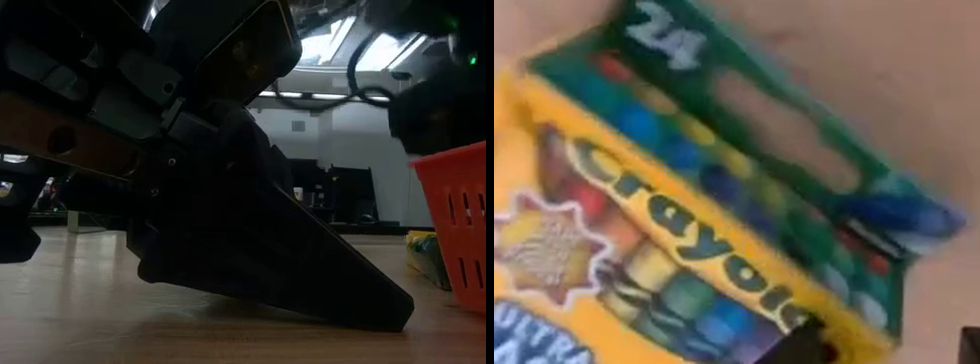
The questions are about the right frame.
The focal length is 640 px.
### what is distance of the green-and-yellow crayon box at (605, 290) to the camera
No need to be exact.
4 in.

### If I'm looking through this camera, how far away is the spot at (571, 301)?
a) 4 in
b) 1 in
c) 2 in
a) 4 in

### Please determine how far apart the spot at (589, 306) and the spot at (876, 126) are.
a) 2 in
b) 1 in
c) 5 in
a) 2 in

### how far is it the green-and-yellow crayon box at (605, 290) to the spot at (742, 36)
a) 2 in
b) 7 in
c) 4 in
a) 2 in

